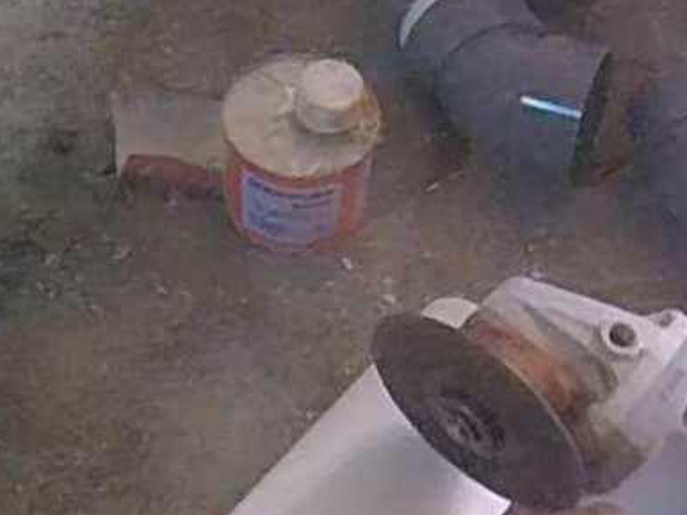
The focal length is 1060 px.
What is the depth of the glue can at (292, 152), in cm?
70.1
